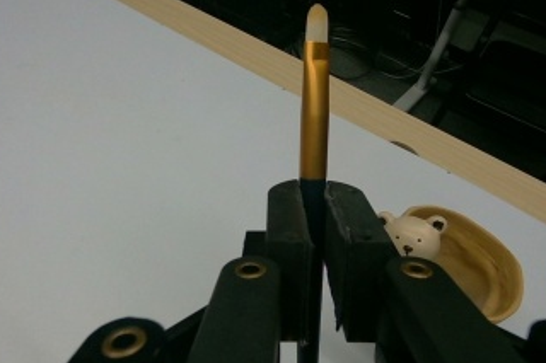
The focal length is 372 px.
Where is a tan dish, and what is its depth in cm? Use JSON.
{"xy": [478, 263], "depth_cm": 23.2}
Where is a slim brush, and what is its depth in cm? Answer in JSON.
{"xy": [314, 98], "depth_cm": 8.5}
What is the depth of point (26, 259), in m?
0.253
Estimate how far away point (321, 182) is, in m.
0.090
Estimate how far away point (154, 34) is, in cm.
46.9
